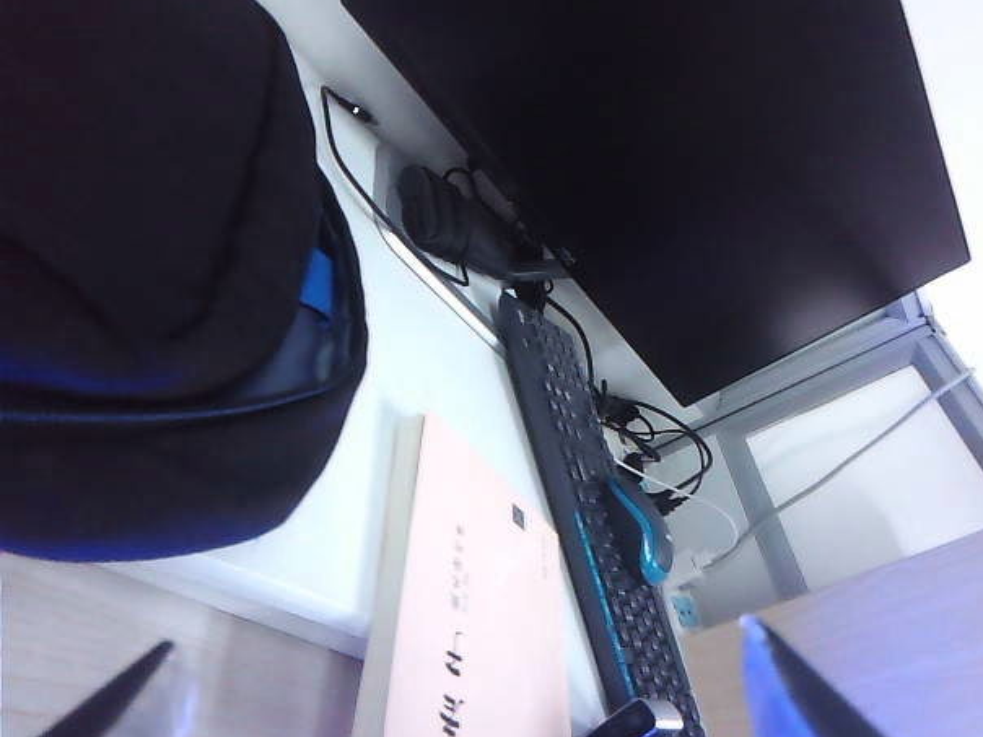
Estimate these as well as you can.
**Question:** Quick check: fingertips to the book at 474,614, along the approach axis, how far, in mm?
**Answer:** 220 mm.

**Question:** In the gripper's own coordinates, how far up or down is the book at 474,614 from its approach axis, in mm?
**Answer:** Down 242 mm.

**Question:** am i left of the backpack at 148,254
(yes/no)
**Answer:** No.

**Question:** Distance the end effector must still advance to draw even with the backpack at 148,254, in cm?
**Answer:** 13.7 cm.

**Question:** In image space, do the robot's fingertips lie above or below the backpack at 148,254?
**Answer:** Below.

